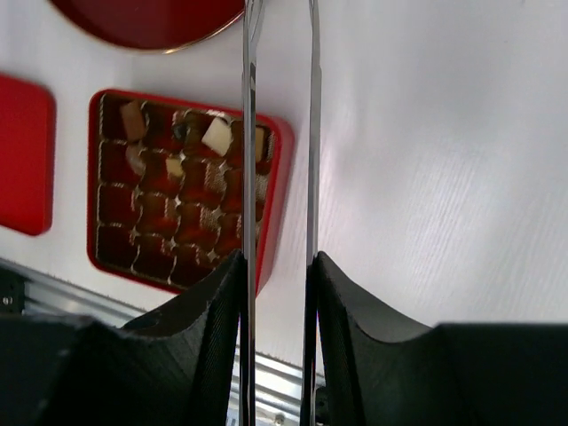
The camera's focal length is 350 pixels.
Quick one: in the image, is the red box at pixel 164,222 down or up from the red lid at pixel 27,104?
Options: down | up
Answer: down
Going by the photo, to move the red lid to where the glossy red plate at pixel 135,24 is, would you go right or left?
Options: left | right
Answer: right
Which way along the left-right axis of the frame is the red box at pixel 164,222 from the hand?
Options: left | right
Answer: left
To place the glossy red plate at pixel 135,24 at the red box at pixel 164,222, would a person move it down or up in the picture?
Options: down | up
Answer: down
